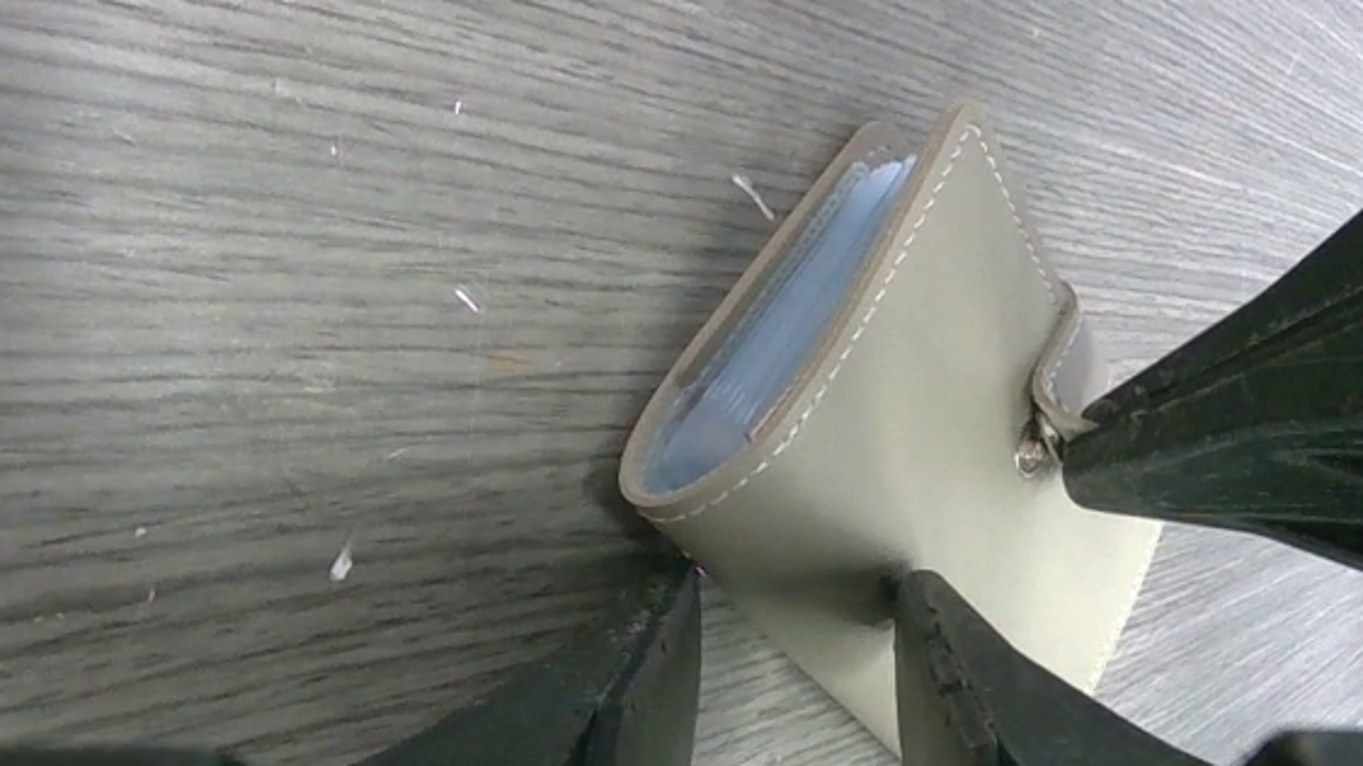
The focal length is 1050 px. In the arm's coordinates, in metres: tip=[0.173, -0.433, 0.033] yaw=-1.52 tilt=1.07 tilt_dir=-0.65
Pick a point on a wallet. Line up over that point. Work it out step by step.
Wallet: pixel (859, 425)
Where the gripper would land: (795, 595)
Gap right in the image ≈ -0.003 m
Gap up in the image ≈ 0.025 m
Image right, in the arm's axes = (cos(yaw), sin(yaw)) = (cos(-1.52), sin(-1.52)) = (0.051, -0.999)
Image up, in the arm's axes = (-sin(yaw), cos(yaw)) = (0.999, 0.051)
Move = gap right × image right + gap up × image up = -0.003 × (0.051, -0.999) + 0.025 × (0.999, 0.051) = (0.025, 0.004) m
New position = tip + move = (0.173, -0.433) + (0.025, 0.004) = (0.198, -0.429) m
Length of the move = √(0.025² + 0.004²) = 0.025 m
Lined up to begin with (within 0.02 m)? 0.025 ≥ 0.02, so no
